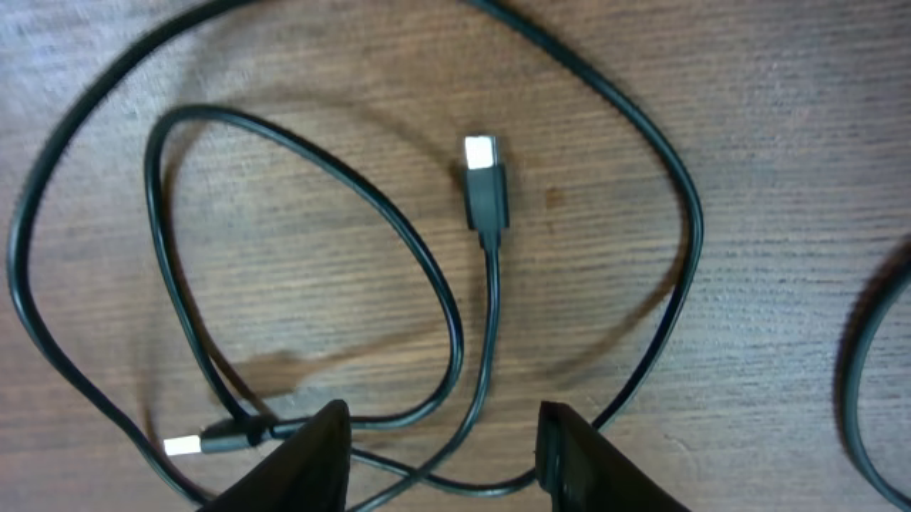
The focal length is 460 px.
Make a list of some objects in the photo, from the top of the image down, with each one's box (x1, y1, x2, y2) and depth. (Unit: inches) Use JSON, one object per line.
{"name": "black USB cable", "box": [7, 0, 703, 511], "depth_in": 4.5}
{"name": "black USB cable", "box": [836, 242, 911, 512], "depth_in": 5.1}

